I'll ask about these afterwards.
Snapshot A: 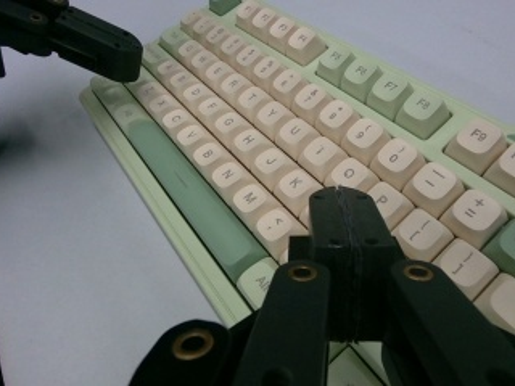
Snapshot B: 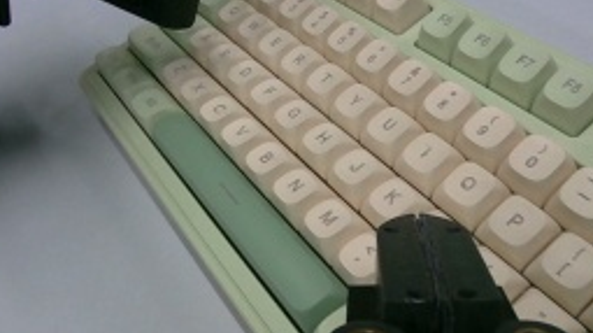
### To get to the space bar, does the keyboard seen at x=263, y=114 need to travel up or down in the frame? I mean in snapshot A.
Down.

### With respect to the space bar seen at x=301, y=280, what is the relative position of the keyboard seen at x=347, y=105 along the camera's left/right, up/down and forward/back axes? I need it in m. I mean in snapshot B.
Right: 0.012 meters; up: 0.060 meters; forward: 0.034 meters.

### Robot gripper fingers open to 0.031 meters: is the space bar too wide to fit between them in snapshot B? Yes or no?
No.

